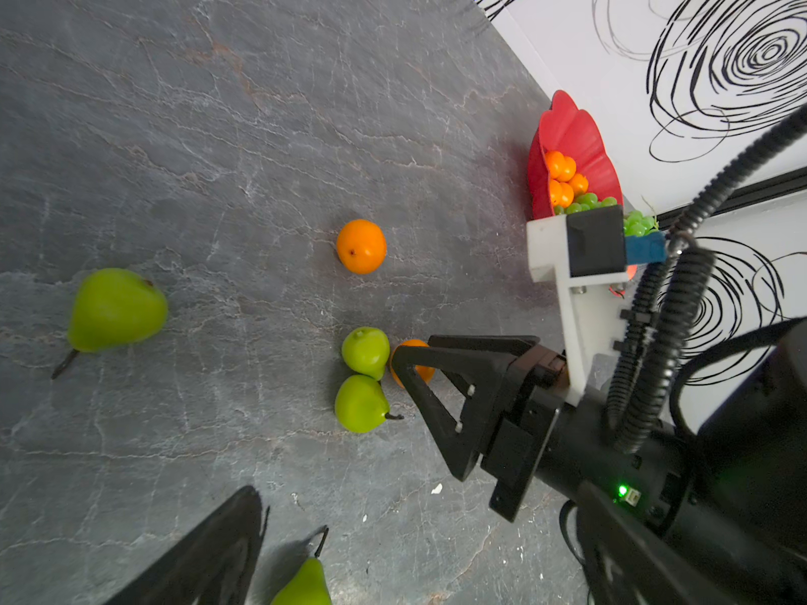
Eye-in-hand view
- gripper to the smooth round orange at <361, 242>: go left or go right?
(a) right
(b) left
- (b) left
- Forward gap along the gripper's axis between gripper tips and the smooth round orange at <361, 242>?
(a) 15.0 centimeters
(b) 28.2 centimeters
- (a) 15.0 centimeters
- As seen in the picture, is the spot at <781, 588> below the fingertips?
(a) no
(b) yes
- (b) yes
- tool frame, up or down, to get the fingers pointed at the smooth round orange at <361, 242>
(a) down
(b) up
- (b) up
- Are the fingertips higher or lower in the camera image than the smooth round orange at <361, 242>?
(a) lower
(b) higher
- (a) lower
